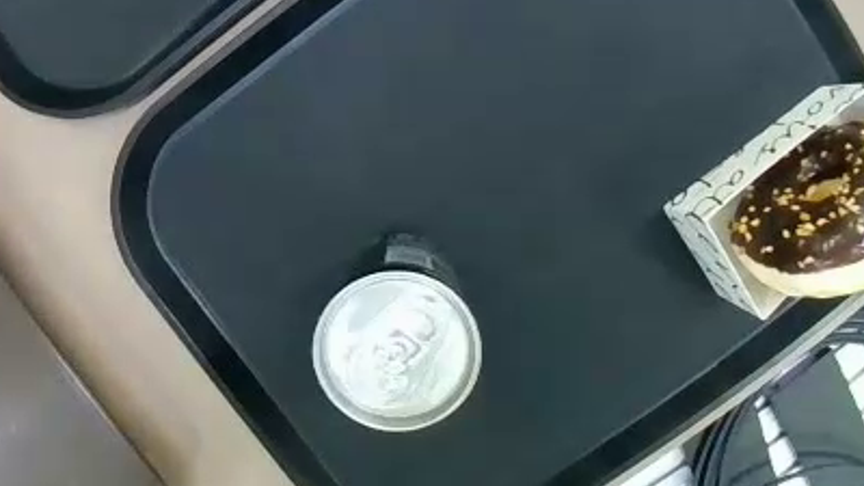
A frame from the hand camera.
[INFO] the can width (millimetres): 55
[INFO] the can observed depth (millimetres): 252
